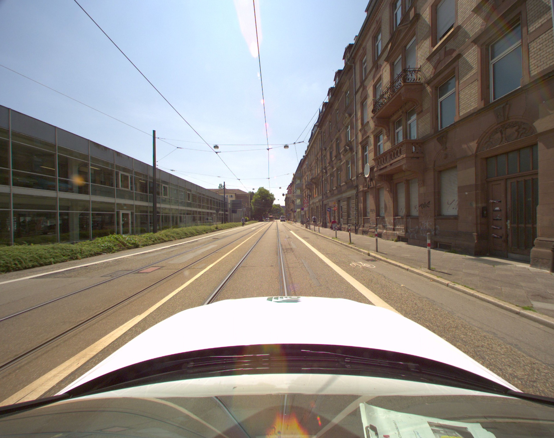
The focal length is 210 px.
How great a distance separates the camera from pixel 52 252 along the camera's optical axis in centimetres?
805

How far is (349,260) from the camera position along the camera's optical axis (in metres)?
7.46

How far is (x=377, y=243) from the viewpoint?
11.3 m

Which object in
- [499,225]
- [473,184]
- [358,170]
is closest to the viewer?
[499,225]

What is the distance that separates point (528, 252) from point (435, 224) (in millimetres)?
3482

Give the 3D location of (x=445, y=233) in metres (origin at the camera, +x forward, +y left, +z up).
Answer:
(8.51, -6.76, -0.64)

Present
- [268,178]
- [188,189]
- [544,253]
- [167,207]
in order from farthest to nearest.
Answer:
[188,189], [167,207], [268,178], [544,253]

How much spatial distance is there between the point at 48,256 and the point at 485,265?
14.6 m

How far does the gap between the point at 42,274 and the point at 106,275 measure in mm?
2207

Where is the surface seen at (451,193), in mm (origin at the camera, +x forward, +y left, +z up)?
(8453, -6945, 997)

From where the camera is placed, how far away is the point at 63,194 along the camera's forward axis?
12775 millimetres

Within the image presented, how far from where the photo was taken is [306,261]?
7072 millimetres

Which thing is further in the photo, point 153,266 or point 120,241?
point 120,241

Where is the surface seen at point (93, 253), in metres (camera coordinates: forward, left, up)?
(9.45, 8.55, -1.58)

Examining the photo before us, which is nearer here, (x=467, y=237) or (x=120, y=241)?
(x=467, y=237)

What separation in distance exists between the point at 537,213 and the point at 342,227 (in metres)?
15.9

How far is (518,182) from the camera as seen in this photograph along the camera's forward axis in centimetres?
619

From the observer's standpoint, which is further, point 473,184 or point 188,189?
point 188,189

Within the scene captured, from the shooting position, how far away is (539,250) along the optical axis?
17.5 ft

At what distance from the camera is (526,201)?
6012mm

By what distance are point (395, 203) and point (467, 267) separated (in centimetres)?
694

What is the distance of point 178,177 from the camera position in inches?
1085

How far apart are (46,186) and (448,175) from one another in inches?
846
